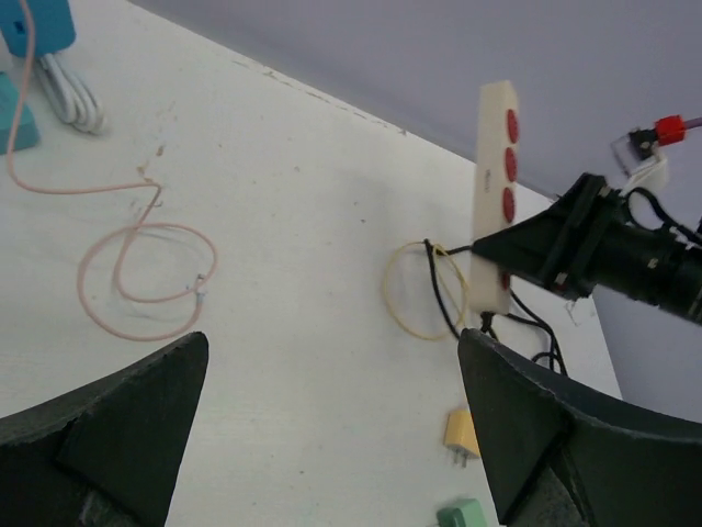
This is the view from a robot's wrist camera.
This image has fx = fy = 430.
[request] What is the depth gap between the gripper fingertips and the socket strip seen at x=498, y=120, along the approach direction only?
[reply] 33.9 cm
[request] I want to know how far the teal USB block seen at x=27, y=134 is from the camera.
[reply] 36.5 cm
[request] What is the projected distance from the fingertips to the blue plastic adapter seen at x=49, y=27 along the approach direction?
[reply] 32.0 cm
[request] To center the gripper on the teal USB block seen at x=27, y=134, go left or right?
[reply] Left
